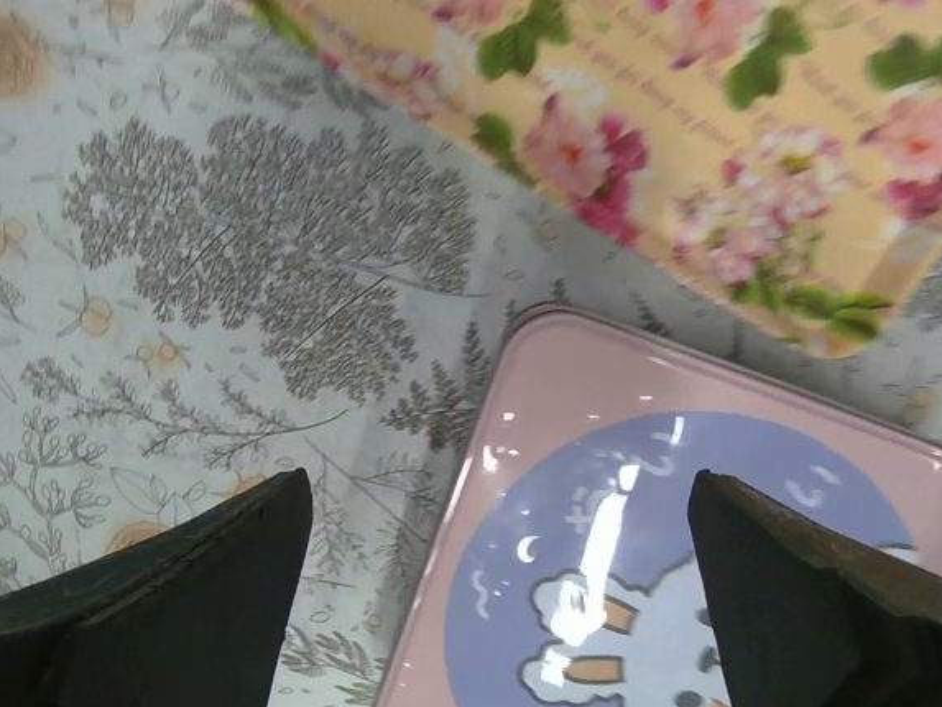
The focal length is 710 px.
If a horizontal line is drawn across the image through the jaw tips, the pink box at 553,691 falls below it.
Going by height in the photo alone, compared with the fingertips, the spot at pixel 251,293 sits higher.
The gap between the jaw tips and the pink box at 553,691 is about 123 mm.
